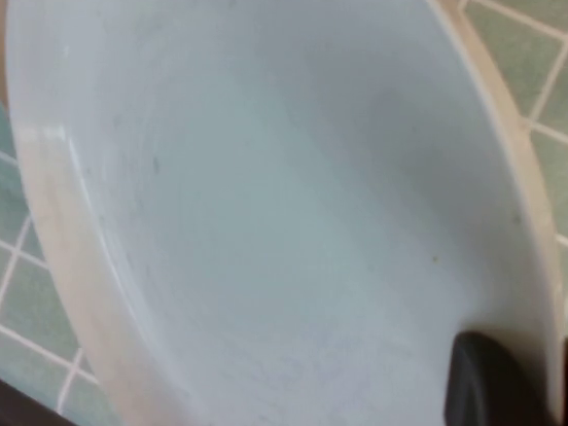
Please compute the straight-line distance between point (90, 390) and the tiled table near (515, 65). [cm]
27.6
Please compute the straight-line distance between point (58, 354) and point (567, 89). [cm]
29.4
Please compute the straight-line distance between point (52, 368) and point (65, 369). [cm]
0.7
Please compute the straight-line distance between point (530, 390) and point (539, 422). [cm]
0.9
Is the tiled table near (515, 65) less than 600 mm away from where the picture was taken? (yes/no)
Yes.
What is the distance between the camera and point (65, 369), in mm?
346
